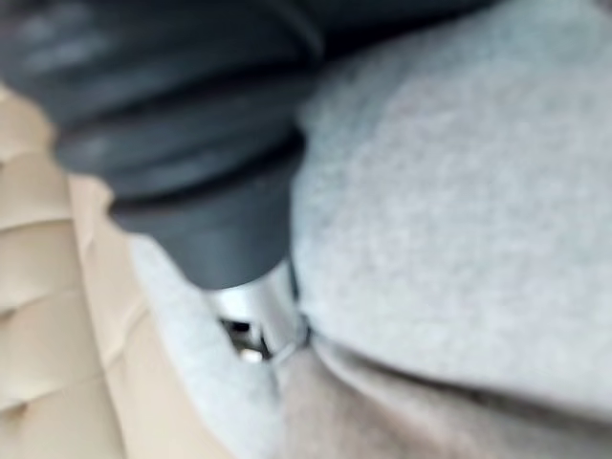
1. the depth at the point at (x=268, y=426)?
The depth of the point at (x=268, y=426) is 4.1 inches.
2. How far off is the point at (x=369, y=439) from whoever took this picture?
The distance from the camera to the point at (x=369, y=439) comes out to 2.8 inches.
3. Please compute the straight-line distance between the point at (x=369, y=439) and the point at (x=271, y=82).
A string stretched from the point at (x=369, y=439) to the point at (x=271, y=82) would measure 3.4 inches.
